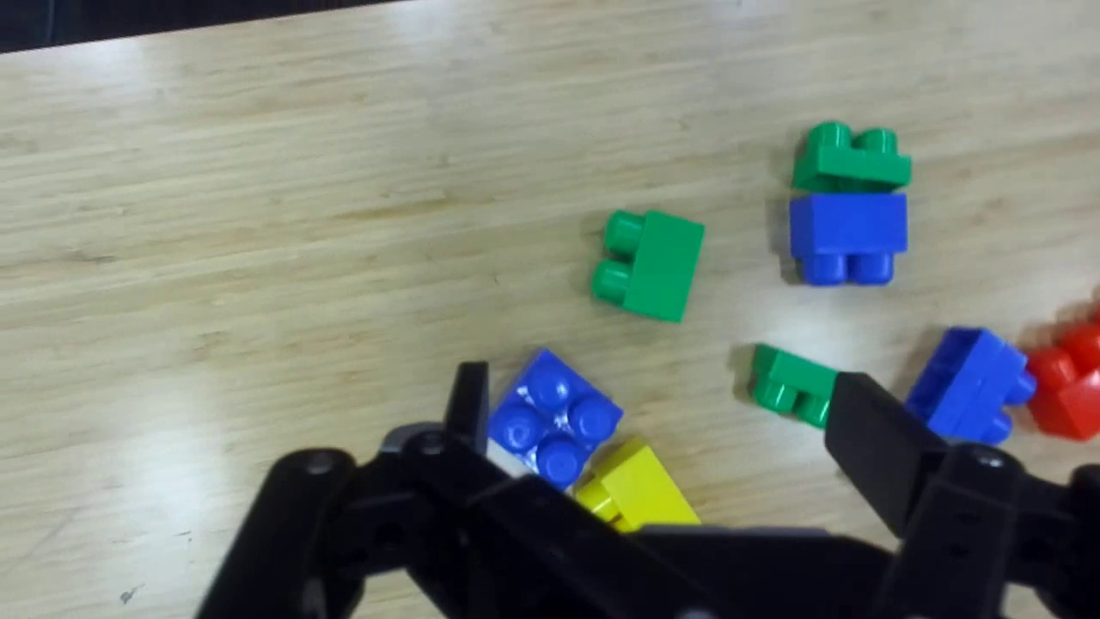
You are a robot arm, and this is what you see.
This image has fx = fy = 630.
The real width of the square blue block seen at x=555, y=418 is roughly 62 millimeters.
